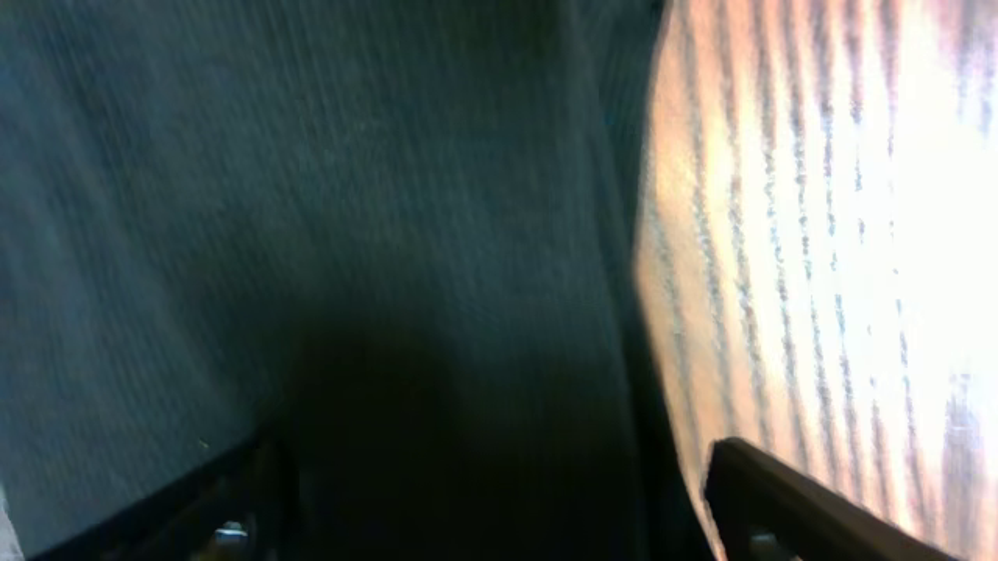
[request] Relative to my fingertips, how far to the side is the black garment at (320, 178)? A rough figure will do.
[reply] That's 0.03 m to the left.
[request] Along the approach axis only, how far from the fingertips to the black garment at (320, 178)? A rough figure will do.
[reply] Roughly 0.02 m.
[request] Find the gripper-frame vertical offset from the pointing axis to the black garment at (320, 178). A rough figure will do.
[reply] The gripper should go 0.05 m up.
